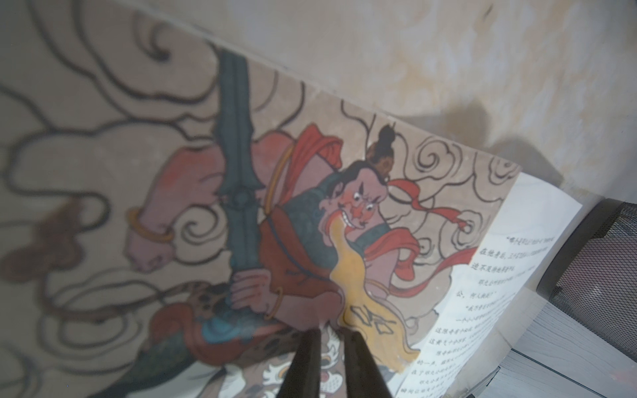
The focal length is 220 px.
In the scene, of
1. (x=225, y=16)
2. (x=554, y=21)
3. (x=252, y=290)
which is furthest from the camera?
(x=554, y=21)

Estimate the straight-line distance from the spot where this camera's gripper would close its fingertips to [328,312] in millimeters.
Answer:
18

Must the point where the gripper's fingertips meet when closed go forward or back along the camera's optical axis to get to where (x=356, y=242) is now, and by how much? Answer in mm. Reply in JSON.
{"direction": "back", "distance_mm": 20}

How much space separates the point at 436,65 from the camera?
6.9 centimetres

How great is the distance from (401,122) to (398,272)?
0.055 m

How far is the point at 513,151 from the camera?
115mm

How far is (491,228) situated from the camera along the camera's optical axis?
0.111m

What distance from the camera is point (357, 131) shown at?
0.200 ft

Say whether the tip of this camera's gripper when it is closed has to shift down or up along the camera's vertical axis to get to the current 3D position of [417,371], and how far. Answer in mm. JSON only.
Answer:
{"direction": "down", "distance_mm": 43}

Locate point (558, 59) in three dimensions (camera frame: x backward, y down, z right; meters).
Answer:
(-0.101, -0.063, 0.107)

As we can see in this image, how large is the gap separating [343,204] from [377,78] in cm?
3.4

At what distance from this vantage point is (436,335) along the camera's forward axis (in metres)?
0.124

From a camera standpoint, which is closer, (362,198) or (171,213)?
(171,213)

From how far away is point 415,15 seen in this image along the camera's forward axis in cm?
5.8

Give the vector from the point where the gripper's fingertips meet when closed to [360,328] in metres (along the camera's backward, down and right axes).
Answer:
(-0.001, -0.002, 0.016)

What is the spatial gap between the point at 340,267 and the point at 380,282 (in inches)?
0.89

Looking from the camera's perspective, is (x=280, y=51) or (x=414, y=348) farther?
(x=414, y=348)

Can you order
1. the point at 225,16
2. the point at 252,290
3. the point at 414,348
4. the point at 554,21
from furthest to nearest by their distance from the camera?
1. the point at 414,348
2. the point at 554,21
3. the point at 252,290
4. the point at 225,16

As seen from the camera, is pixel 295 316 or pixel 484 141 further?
pixel 484 141

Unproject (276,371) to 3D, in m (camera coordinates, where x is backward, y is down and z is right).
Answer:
(-0.085, 0.059, -0.018)

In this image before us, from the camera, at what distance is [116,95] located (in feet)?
0.121

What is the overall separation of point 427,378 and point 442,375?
24mm

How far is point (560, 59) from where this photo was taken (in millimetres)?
102

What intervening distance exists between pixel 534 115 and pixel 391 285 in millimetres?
109

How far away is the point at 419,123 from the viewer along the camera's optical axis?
75 mm

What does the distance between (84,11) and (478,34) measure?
0.097m

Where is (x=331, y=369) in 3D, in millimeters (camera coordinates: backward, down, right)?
(-99, 68, 4)
